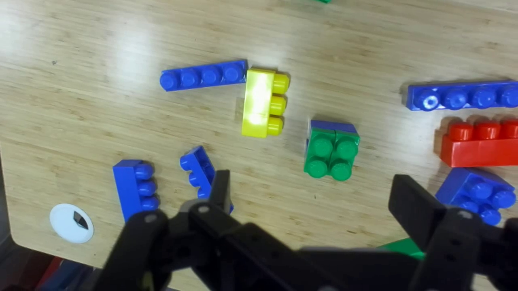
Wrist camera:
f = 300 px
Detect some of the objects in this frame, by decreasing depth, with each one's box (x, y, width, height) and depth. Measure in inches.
white oval disc: [49, 204, 45, 39], 24.2 in
blue toy block: [113, 160, 46, 62], 20.5 in
blue toy block: [180, 146, 35, 53], 18.8 in
blue toy block: [310, 120, 47, 14], 16.9 in
yellow toy block: [242, 68, 47, 70], 16.8 in
blue toy block: [160, 60, 88, 31], 16.1 in
green toy block: [304, 128, 56, 53], 15.9 in
red toy block: [441, 119, 77, 48], 15.5 in
blue toy block: [436, 168, 80, 58], 15.4 in
blue toy block: [406, 80, 112, 31], 14.6 in

